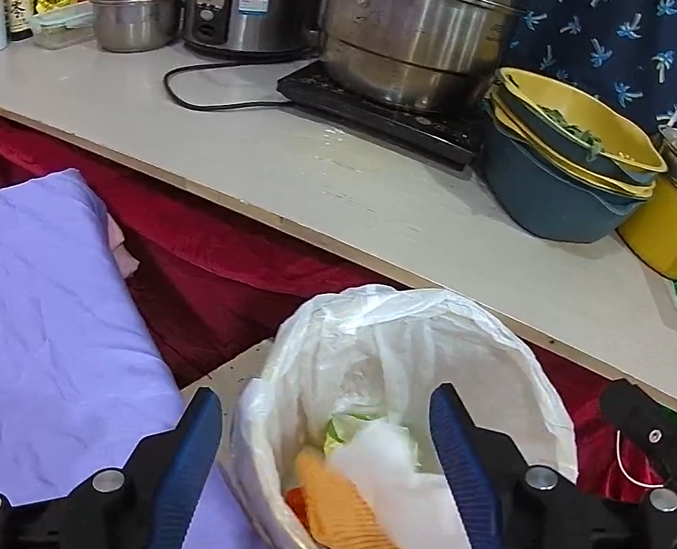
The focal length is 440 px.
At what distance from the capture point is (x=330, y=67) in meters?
0.557

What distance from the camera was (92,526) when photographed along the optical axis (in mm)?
59

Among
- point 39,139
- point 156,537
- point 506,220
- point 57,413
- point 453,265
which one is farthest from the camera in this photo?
point 39,139

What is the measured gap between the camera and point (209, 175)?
44.0 cm

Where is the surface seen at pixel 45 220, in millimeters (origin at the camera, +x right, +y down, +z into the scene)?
(-309, -57, 393)

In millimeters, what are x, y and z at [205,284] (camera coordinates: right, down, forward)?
(-200, 16, 647)

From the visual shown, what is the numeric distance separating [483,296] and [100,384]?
1.100 ft

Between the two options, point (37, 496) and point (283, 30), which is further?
point (283, 30)

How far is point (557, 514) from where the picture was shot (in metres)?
0.064

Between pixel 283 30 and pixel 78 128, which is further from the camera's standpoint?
pixel 283 30

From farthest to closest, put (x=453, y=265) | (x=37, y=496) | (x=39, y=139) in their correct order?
(x=39, y=139), (x=453, y=265), (x=37, y=496)

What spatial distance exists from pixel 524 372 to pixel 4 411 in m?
0.420

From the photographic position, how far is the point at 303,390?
1.196 ft

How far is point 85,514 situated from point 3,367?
12.13 inches

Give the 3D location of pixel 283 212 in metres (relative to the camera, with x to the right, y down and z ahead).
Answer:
(-0.053, -0.060, 0.419)

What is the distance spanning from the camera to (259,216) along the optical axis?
423mm

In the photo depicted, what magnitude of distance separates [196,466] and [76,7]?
1007mm

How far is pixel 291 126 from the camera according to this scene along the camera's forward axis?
553 millimetres

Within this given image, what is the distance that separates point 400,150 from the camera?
0.560m

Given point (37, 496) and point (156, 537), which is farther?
point (37, 496)

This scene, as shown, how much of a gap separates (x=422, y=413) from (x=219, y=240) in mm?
325

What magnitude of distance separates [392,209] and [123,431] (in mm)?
333

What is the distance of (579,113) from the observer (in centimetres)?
53.0
